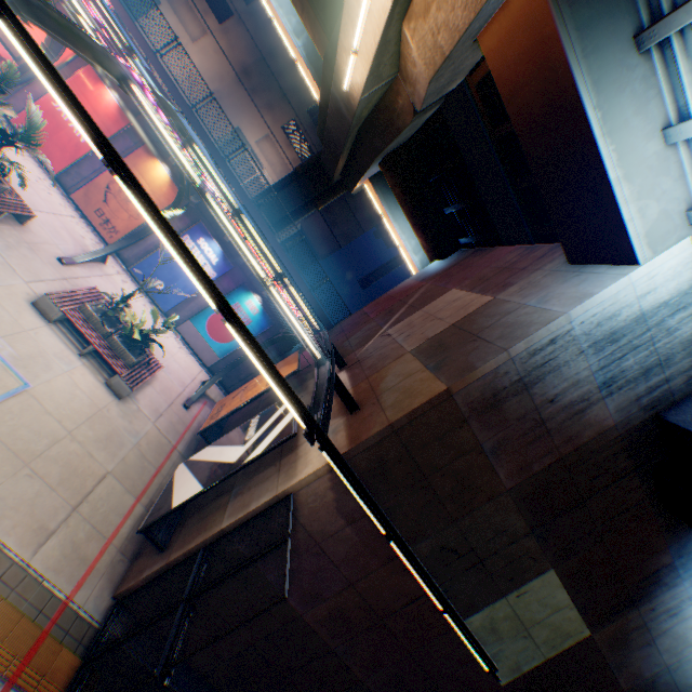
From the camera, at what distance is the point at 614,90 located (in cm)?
650

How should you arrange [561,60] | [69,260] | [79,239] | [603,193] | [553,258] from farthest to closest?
1. [79,239]
2. [69,260]
3. [553,258]
4. [603,193]
5. [561,60]

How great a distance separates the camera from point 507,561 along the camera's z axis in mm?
9016

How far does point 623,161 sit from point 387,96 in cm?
914

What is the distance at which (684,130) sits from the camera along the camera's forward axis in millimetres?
6395

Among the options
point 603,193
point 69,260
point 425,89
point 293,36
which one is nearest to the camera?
point 603,193

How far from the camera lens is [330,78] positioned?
1507cm

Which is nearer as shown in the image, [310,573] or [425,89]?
[310,573]

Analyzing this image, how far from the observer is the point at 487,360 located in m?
7.61

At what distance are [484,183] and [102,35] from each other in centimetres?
1279

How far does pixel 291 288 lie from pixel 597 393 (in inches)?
354

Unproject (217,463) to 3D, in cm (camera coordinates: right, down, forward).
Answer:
(-330, 302, 891)

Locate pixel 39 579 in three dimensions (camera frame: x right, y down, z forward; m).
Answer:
(-6.15, 4.67, 6.94)

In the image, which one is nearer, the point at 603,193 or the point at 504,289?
the point at 603,193

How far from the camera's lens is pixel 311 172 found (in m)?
25.4

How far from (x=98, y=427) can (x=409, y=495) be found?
9193 mm

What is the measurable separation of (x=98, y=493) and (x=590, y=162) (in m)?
13.9

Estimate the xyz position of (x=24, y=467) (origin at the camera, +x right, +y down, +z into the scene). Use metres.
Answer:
(-7.29, 2.76, 7.84)

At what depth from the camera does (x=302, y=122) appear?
114ft

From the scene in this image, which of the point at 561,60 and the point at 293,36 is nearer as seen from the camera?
the point at 561,60

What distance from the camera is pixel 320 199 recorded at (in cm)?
2622

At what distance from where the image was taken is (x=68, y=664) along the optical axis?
21.6ft

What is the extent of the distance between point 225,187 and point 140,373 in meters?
7.23
